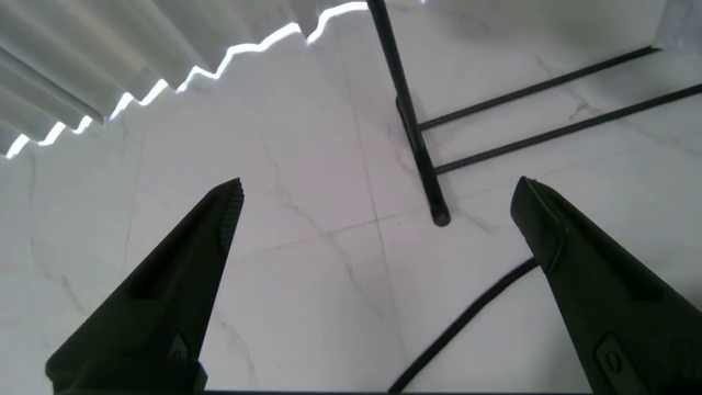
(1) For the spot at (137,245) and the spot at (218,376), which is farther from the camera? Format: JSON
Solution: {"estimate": "spot at (137,245)"}
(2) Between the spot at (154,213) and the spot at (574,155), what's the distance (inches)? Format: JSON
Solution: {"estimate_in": 48.1}
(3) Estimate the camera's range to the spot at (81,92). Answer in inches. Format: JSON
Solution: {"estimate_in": 51.4}
